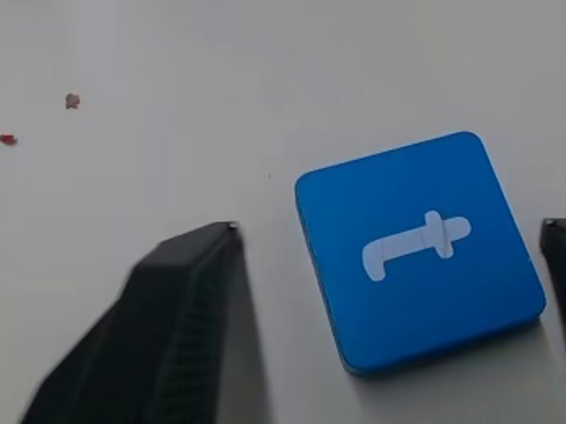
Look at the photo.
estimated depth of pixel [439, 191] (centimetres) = 10.0
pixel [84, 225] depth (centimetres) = 11.1
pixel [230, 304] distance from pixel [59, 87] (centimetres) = 5.5
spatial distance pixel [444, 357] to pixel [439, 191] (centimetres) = 2.6
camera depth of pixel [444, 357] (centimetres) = 9.7
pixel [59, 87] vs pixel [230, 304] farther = pixel [59, 87]
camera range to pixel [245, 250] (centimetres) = 10.5
